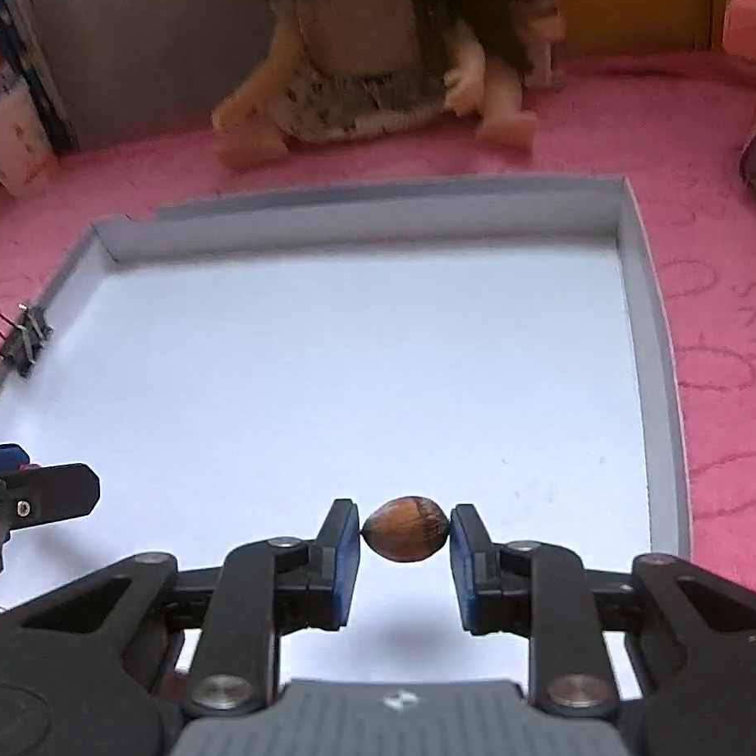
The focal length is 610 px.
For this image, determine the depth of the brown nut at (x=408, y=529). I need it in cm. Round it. 14cm
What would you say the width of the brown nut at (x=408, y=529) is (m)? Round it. 0.02m
